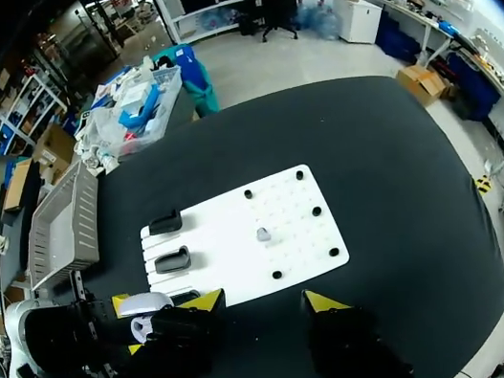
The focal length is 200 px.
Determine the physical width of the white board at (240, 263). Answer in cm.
Around 16.1 centimeters across.
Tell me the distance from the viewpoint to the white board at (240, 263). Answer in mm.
About 269 millimeters.
